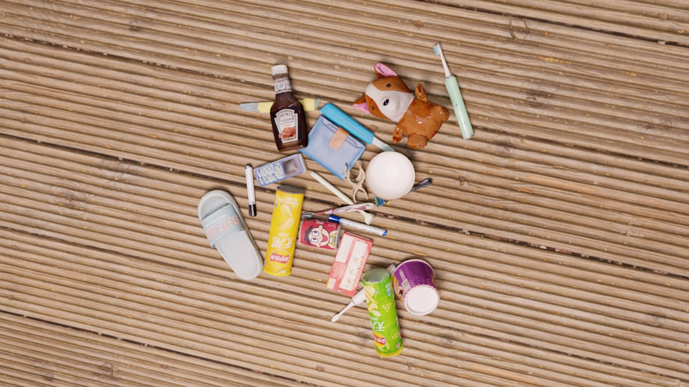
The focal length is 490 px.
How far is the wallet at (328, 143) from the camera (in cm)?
116.6
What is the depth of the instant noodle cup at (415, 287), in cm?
116.7
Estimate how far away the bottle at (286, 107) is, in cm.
114.0
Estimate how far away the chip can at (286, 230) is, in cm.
120.3
